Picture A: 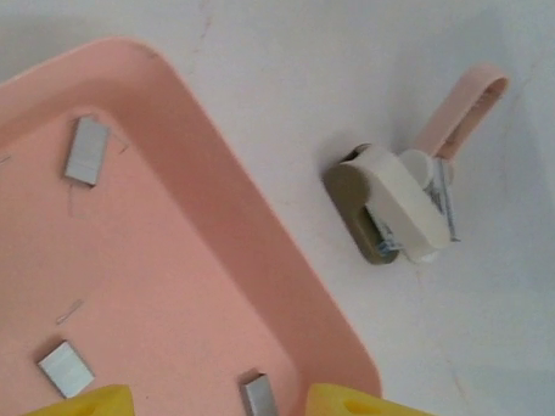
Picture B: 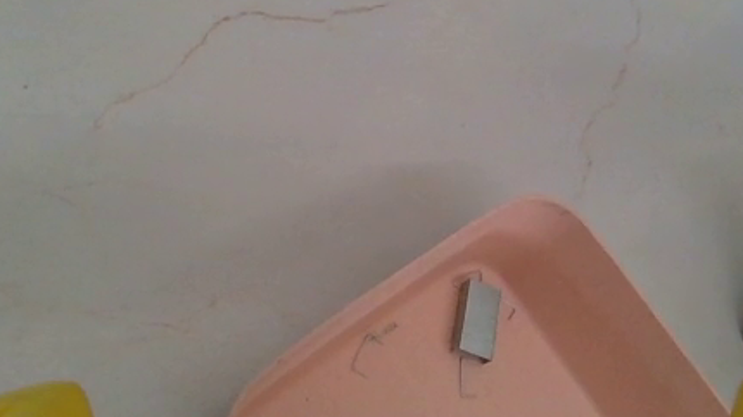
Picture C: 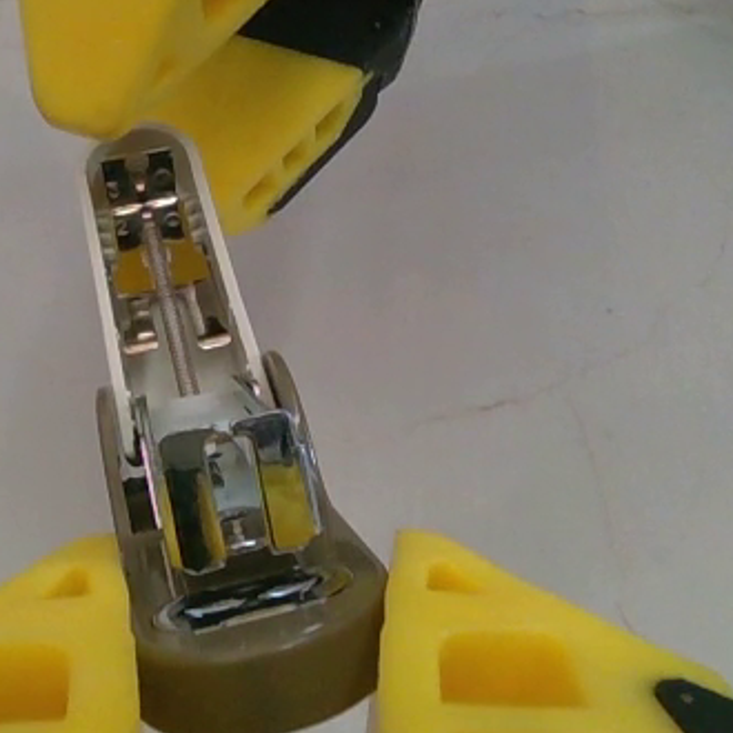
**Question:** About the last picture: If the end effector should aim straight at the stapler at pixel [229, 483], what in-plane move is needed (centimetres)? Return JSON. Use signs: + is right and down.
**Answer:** {"right_cm": -0.3, "down_cm": -1.3}

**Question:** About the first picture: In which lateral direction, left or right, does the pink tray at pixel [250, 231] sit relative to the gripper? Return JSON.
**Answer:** {"answer": "right"}

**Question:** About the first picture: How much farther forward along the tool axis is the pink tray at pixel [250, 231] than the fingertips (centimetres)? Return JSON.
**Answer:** {"answer_cm": 10.4}

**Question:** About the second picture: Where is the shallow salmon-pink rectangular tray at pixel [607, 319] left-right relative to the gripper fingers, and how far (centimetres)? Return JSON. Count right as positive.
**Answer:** {"right_cm": 6.4}

